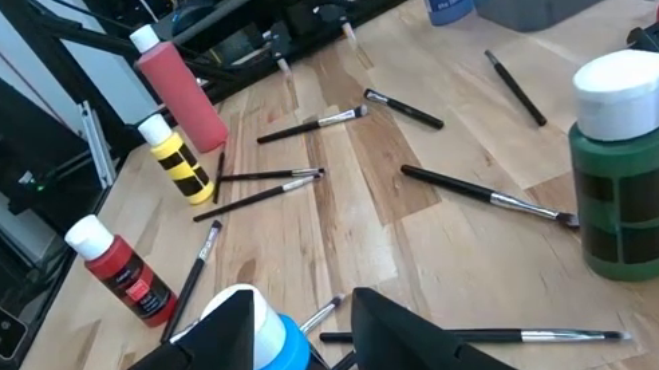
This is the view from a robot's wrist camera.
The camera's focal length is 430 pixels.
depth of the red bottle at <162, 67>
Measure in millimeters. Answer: The red bottle at <162, 67> has a depth from the camera of 510 millimeters.
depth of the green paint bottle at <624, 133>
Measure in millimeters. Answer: The green paint bottle at <624, 133> has a depth from the camera of 156 millimeters.
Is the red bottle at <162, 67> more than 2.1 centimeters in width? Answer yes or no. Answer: yes
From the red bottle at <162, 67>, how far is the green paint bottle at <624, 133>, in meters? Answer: The green paint bottle at <624, 133> lies at a distance from the red bottle at <162, 67> of about 0.463 meters.
